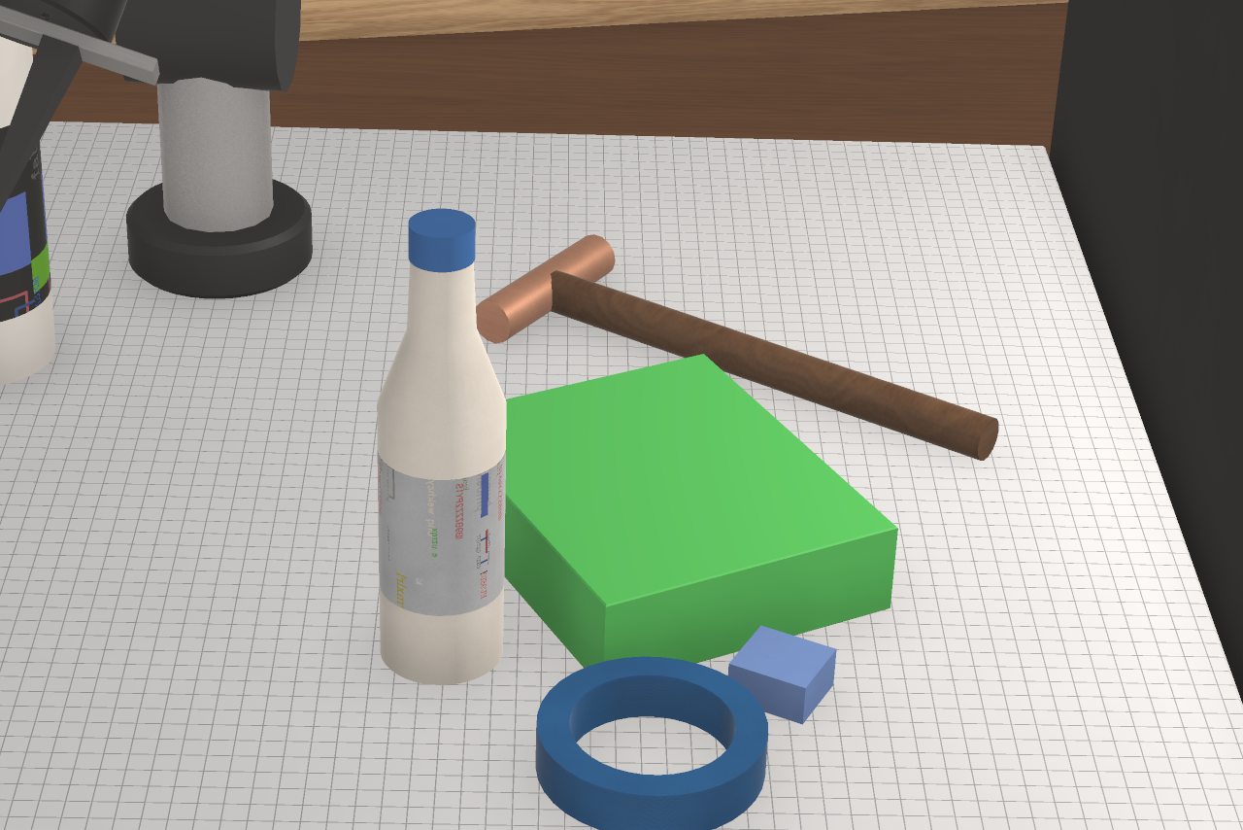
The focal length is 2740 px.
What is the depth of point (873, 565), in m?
1.359
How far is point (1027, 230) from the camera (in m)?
1.761
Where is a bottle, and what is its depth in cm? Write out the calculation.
Position in the image: (441, 471)
Edges: (378, 447), (505, 447)
Apparent size = 505 - 378 = 127 px
Physical size ≈ 5.9 cm
Depth = focal length × physical size / apparent size = 2740 × 5.9 / 127 = 127.3 cm
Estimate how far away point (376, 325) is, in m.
1.621
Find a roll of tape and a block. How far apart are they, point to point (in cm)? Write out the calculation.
Roll of tape: pixel (651, 696), depth ≈ 128.8 cm
Block: pixel (785, 673), depth ≈ 129.2 cm
Offset across the image ≈ 6.4 cm
Depth offset = 129.2 - 128.8 = 0.4 cm
Distance = √(offset across the image² + depth offset²) = √(6.4² + 0.4²) = 6.4 cm
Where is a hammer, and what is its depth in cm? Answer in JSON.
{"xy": [725, 347], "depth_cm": 156.9}
